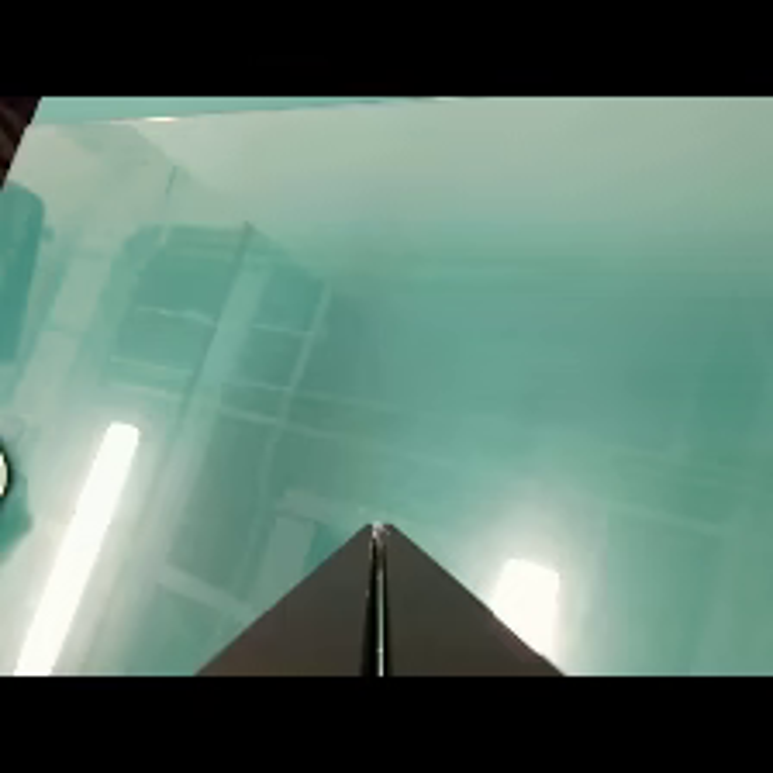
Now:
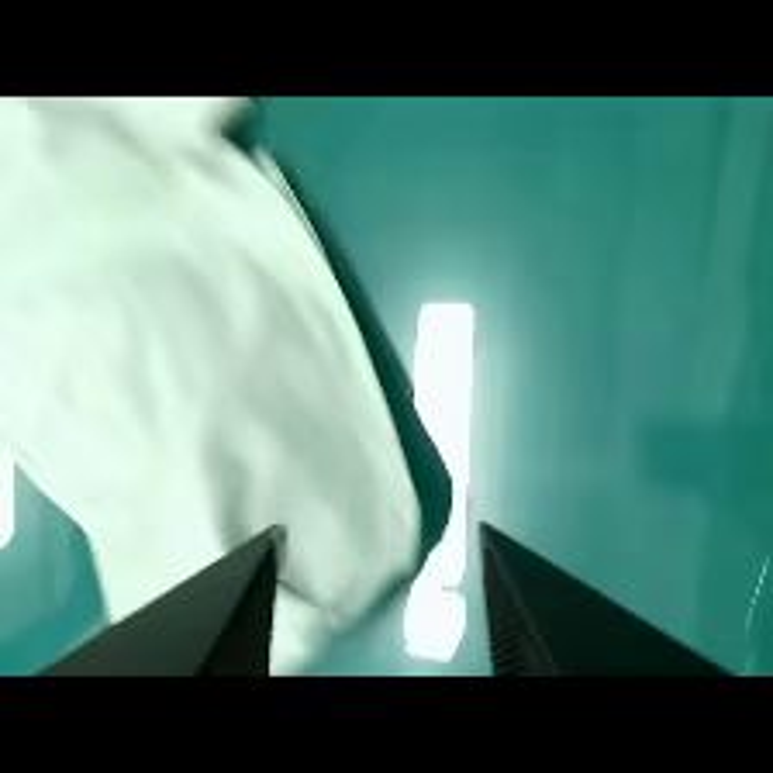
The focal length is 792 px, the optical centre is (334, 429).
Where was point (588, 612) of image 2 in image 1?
on the gripper
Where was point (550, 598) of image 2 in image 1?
on the gripper
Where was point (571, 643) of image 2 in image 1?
on the gripper
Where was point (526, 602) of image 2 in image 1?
on the gripper
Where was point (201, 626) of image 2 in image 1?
on the gripper
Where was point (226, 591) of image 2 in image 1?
on the gripper
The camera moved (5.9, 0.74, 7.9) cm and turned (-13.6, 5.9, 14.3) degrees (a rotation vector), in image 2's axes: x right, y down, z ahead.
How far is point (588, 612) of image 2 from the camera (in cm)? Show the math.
Match in image 1: it moves with the camera, so can't triangulate
Estimated depth ~ 12.0 cm
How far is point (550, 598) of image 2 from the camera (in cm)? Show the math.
Match in image 1: it moves with the camera, so can't triangulate
Estimated depth ~ 12.5 cm
